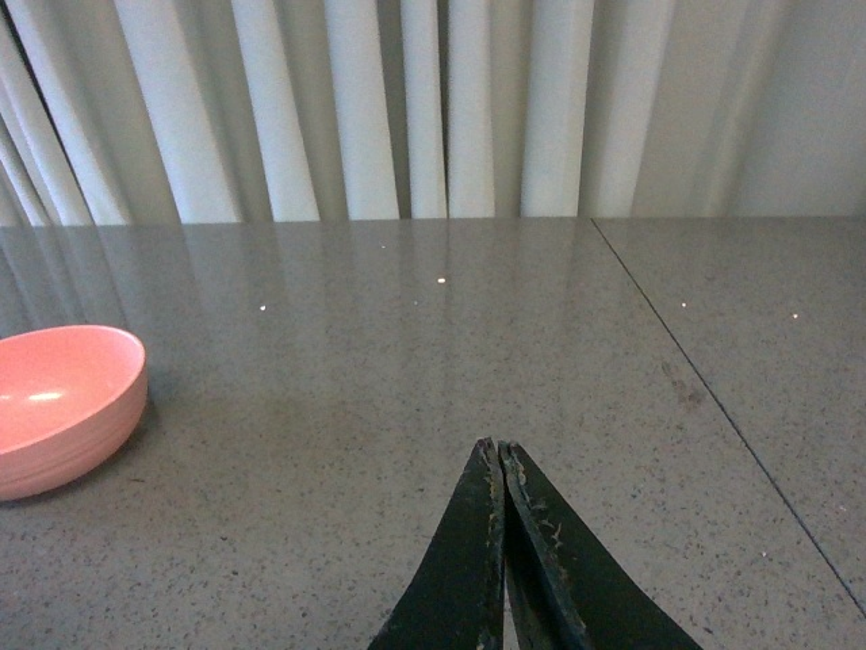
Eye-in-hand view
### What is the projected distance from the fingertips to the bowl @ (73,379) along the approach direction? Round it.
23 centimetres

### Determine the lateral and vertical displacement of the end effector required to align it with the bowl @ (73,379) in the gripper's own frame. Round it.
Left 26 centimetres, then down 15 centimetres

